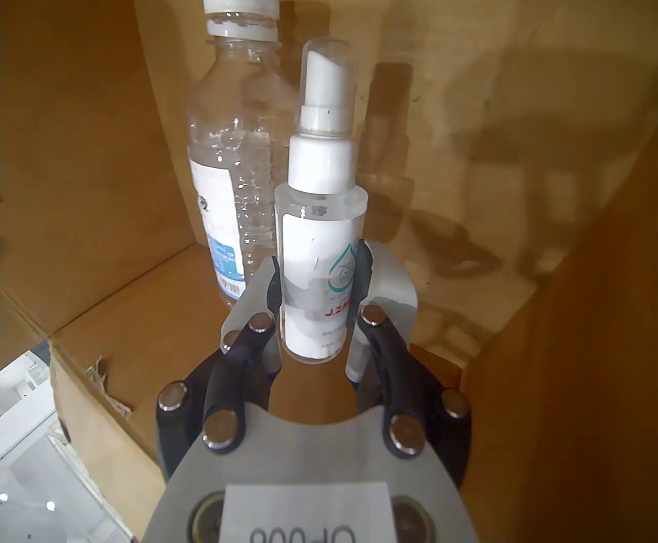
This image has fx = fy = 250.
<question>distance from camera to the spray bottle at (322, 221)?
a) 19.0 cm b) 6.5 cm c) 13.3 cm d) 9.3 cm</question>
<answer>d</answer>
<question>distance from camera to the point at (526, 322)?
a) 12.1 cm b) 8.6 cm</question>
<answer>a</answer>
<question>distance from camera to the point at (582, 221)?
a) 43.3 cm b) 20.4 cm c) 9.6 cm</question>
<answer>c</answer>
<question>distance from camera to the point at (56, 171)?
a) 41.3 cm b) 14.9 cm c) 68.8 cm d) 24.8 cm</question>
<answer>b</answer>
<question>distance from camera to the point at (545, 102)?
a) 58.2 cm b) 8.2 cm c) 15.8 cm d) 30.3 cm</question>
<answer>b</answer>
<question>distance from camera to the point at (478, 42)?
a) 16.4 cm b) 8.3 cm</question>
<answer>b</answer>
